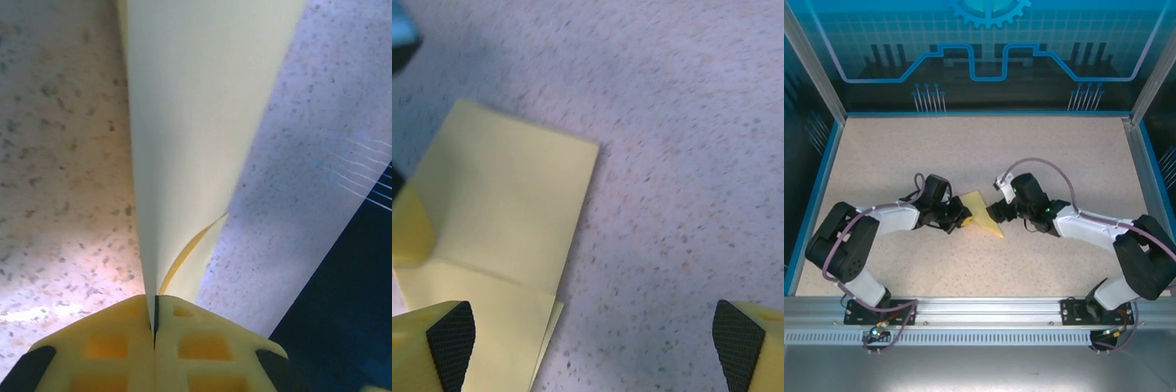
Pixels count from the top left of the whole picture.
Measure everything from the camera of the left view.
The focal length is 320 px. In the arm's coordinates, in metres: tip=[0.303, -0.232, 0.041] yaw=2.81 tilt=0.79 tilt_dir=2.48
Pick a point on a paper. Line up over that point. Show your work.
Paper: at (200, 123)
Where the gripper would land: (93, 251)
Offset right in the picture ≈ 0.049 m
Offset up in the picture ≈ 0.032 m
Picture right, in the arm's axes = (cos(yaw), sin(yaw)) = (cos(2.81), sin(2.81)) = (-0.946, 0.326)
Picture up, in the arm's axes = (-sin(yaw), cos(yaw)) = (-0.326, -0.946)
Move = offset right × picture right + offset up × picture up = 0.049 × (-0.946, 0.326) + 0.032 × (-0.326, -0.946) = (-0.057, -0.014) m
New position = tip + move = (0.303, -0.232) + (-0.057, -0.014) = (0.246, -0.246) m
Length of the move = √((-0.057)² + (-0.014)²) = 0.059 m
Lined up already (within 0.02 m)? 0.059 ≥ 0.02, so no
